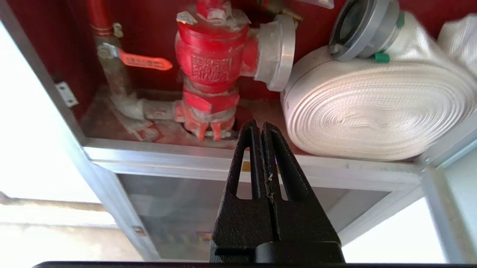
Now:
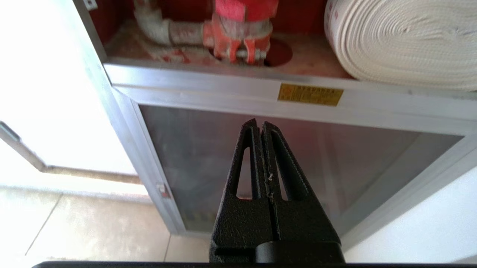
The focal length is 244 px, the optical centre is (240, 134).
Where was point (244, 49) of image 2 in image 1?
[211, 130]
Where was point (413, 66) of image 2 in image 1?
[349, 144]
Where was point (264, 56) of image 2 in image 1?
[228, 135]
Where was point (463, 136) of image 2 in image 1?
[390, 191]
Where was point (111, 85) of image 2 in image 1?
[90, 160]
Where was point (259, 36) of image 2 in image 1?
[224, 118]
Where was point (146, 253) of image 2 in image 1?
out of view
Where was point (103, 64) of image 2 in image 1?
[82, 147]
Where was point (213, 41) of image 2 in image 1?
[184, 119]
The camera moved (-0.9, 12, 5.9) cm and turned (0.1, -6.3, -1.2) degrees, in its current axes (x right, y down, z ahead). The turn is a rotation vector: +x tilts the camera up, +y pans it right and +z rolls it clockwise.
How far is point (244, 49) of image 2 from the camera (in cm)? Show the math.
Same point in image 1: (211, 130)
Lens distortion: small
Corrected for the turn = (211, 130) rotated by (-0.1, 6.3, 1.2) degrees = (238, 130)
Shift in y = 130 - 49 = 81 px
Pixels from centre = 130 - 134 = -4 px
Depth = (focal length * move down - pixels from centre * move ahead) / shift = (244 * 12 - (-4) * 5.9) / 81 = (2928 - (-23.6)) / 81 = 2951.6 / 81 = 36.4 cm
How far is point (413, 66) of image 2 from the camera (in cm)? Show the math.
Same point in image 1: (349, 144)
Lens distortion: small
Corrected for the turn = (349, 144) rotated by (-0.1, 6.3, 1.2) degrees = (383, 148)
Shift in y = 148 - 66 = 82 px
Pixels from centre = 148 - 134 = 14 px
Depth = (focal length * move down - pixels from centre * move ahead) / shift = (244 * 12 - 14 * 5.9) / 82 = (2928 - 82.6) / 82 = 2845.4 / 82 = 34.7 cm
